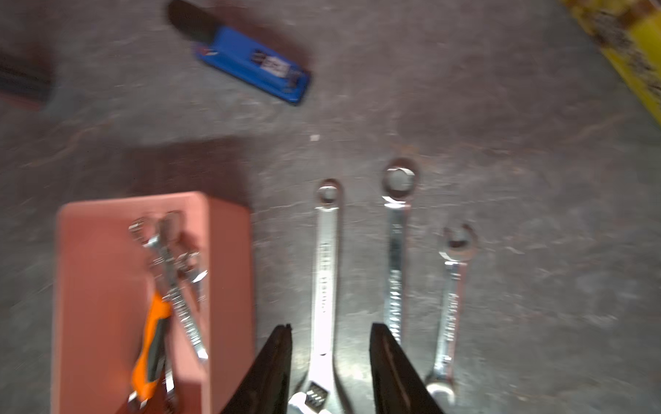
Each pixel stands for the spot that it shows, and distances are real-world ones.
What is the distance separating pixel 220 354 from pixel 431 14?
35.6cm

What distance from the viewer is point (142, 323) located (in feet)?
0.965

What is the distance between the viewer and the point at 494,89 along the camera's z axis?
0.757 feet

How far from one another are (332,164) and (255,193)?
93 mm

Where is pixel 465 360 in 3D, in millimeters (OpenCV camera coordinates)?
(123, 129, 229)

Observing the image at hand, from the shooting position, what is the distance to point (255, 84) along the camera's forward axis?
0.274 meters

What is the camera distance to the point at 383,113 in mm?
252

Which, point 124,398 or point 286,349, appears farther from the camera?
point 124,398

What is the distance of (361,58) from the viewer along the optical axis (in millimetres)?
258

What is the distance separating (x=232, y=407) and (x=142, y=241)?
30.8 cm

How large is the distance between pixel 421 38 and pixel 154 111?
13.01 inches

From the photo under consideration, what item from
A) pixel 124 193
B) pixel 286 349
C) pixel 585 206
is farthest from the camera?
pixel 124 193

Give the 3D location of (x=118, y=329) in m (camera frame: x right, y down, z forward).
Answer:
(-0.232, 0.125, 0.269)

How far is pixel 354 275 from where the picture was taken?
0.827ft

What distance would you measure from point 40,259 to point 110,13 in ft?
1.121

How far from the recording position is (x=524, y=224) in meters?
0.223

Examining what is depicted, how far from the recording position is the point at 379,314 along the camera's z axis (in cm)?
24.6

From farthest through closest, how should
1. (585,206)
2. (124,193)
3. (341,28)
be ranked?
(124,193) → (341,28) → (585,206)

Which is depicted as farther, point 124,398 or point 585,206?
point 124,398

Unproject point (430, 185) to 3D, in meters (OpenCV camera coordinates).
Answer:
(0.097, -0.019, 0.240)

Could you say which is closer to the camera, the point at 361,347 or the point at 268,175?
the point at 361,347

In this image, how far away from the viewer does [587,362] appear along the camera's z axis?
0.211m

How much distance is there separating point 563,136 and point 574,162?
0.076ft
